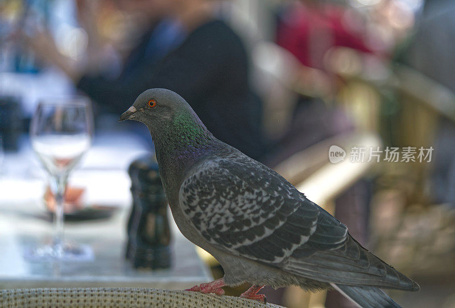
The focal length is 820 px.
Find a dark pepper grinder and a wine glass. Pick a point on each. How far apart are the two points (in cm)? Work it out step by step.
Dark pepper grinder: pixel (148, 217), depth ≈ 91.1 cm
Wine glass: pixel (60, 159), depth ≈ 92.6 cm
Gap in the image plane ≈ 12.0 cm
Depth gap = 92.6 - 91.1 = 1.5 cm
Distance = √(gap in the image plane² + depth gap²) = √(12.0² + 1.5²) = 12.1 cm
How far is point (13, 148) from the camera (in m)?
1.365
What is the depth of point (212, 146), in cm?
66.8
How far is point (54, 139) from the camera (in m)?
0.919
